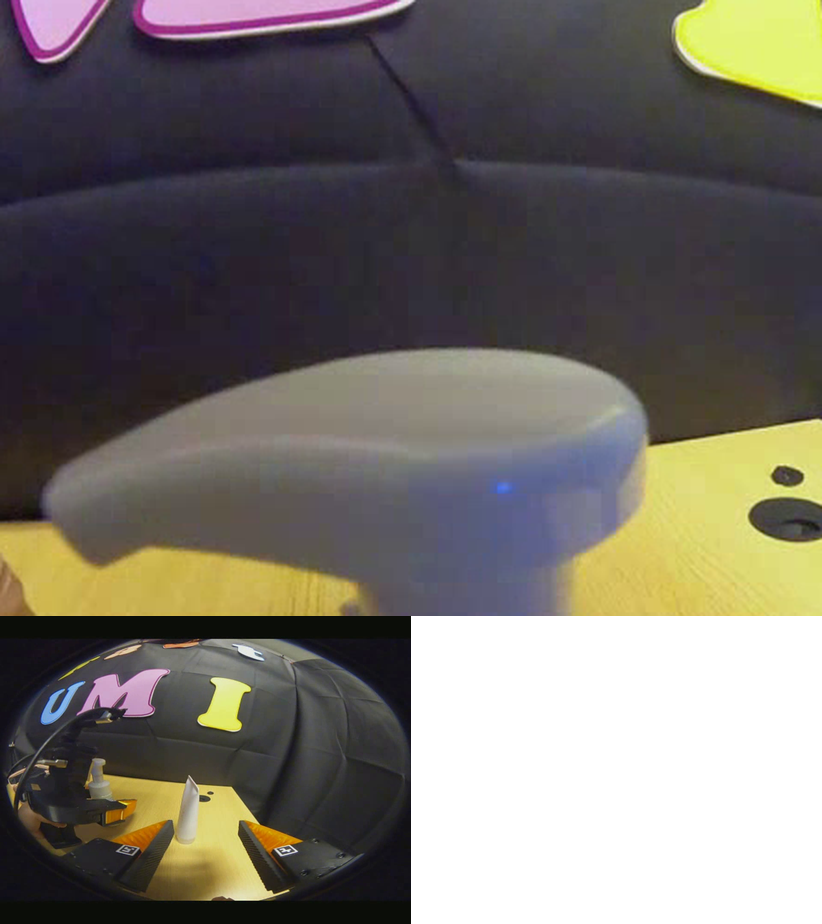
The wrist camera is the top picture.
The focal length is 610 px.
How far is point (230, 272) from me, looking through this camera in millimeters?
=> 319 millimetres
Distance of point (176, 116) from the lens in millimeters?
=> 289 millimetres
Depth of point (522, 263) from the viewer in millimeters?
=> 338 millimetres
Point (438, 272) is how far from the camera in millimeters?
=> 335 millimetres
